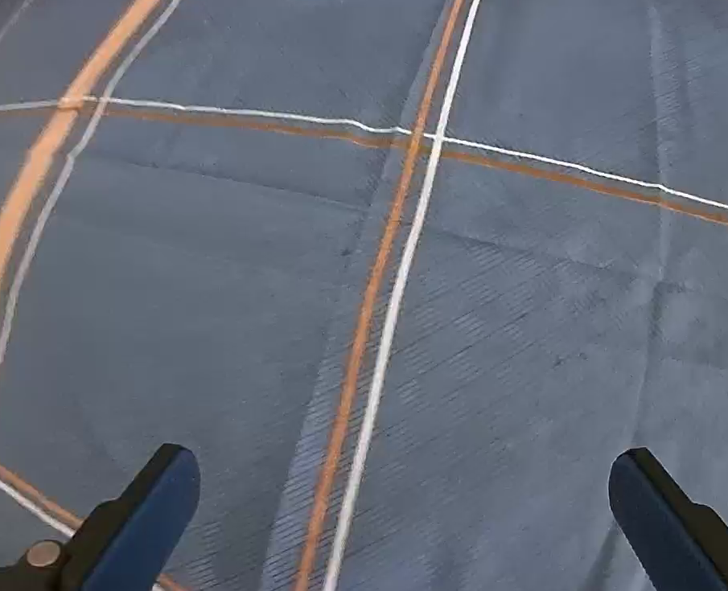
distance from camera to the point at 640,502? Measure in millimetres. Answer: Maybe 83 millimetres.
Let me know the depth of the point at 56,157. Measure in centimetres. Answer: Its depth is about 24.2 centimetres.
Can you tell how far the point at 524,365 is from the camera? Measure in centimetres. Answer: 16.8 centimetres from the camera.
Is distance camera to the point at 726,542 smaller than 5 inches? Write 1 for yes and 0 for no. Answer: 1
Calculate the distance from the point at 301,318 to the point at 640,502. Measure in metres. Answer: Best guess: 0.134 metres.
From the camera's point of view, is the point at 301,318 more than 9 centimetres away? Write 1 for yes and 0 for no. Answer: 1
